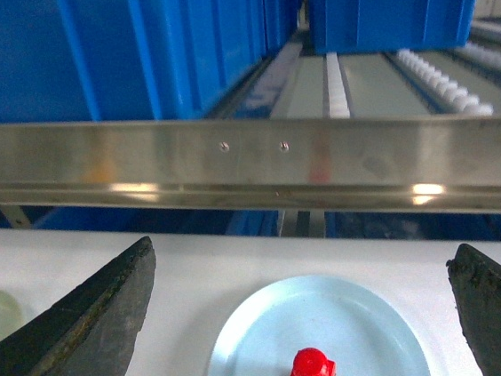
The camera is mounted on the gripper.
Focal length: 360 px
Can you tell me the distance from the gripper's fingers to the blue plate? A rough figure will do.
29 centimeters
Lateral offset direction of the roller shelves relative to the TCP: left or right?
right
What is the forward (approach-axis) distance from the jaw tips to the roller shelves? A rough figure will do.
22 centimeters
